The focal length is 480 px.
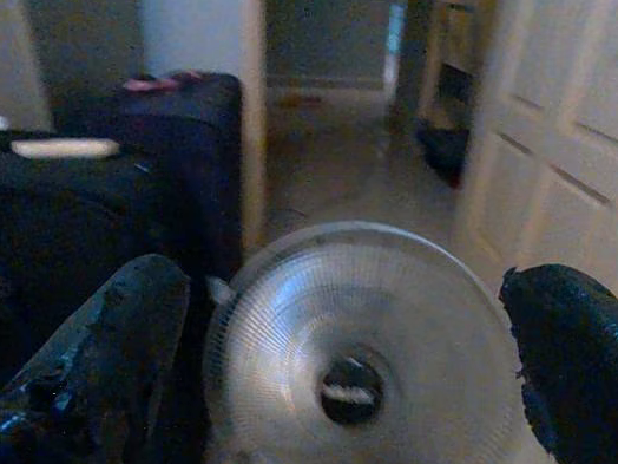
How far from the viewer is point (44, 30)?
80.3 cm

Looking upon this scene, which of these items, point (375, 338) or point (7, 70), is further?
point (7, 70)

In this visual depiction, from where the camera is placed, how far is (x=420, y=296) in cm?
64.5

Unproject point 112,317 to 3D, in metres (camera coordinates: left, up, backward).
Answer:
(0.031, -0.013, -0.074)

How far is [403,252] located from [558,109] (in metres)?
0.66

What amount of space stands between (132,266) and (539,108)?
47.93 inches

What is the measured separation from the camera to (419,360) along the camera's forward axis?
2.096 ft

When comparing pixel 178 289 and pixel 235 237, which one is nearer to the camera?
pixel 178 289

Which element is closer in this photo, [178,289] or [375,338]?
[178,289]

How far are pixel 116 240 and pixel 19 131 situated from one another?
282 mm

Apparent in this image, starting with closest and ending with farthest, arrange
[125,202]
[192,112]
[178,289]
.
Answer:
[178,289], [125,202], [192,112]

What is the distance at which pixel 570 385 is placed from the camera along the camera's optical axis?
0.08m

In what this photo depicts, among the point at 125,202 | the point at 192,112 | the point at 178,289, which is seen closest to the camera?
the point at 178,289

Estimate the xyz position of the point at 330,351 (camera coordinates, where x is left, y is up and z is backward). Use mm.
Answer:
(-30, -165, -652)

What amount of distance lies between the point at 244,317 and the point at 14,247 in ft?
1.00

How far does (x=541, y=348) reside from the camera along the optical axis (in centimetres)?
8.6

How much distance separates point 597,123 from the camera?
93.7 centimetres

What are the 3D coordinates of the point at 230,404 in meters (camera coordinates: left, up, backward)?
(0.115, -0.252, -0.686)

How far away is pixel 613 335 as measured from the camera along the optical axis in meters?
0.07

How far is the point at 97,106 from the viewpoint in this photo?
2.632 feet

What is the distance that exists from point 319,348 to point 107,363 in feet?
1.99

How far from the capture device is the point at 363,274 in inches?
25.87
